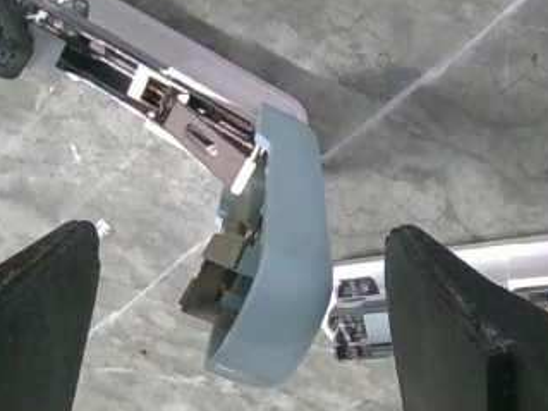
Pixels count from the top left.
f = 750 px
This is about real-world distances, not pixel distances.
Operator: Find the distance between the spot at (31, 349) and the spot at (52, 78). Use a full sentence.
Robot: The distance of the spot at (31, 349) from the spot at (52, 78) is about 178 millimetres.
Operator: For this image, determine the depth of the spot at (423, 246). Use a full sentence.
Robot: The camera is separated from the spot at (423, 246) by 125 millimetres.
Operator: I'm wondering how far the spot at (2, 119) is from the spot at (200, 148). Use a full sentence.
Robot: The distance separating the spot at (200, 148) and the spot at (2, 119) is roughly 105 millimetres.
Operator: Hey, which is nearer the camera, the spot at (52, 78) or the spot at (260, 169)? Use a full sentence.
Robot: For the spot at (52, 78) versus the spot at (260, 169), closer to the camera is the spot at (260, 169).
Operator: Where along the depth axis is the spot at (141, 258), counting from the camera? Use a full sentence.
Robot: The spot at (141, 258) appears at a camera distance of 277 millimetres.
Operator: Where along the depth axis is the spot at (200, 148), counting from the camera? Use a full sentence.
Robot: The spot at (200, 148) has a depth from the camera of 216 millimetres.
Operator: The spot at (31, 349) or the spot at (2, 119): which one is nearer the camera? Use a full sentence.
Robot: Of the spot at (31, 349) and the spot at (2, 119), the camera is closer to the spot at (31, 349).
